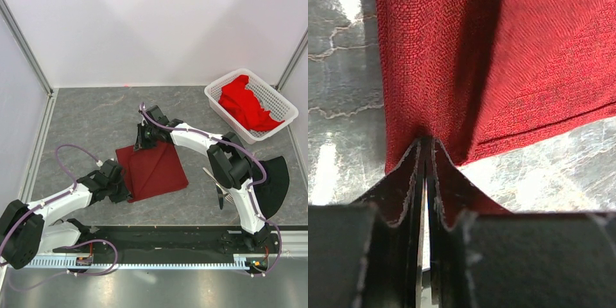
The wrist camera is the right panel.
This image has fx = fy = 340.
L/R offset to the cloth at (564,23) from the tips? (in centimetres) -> 6.0 cm right
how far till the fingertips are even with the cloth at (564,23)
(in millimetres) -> 39 mm
